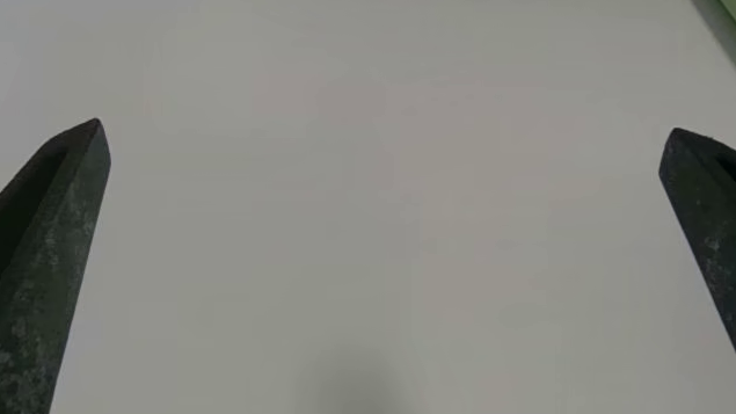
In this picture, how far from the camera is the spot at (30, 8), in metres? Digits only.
0.36

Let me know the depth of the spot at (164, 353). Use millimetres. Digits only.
215

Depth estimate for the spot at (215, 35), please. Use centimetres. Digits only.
34

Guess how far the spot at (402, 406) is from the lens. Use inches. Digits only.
8

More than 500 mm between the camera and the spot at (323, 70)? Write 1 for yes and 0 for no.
0

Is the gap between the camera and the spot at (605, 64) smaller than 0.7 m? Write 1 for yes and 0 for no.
1

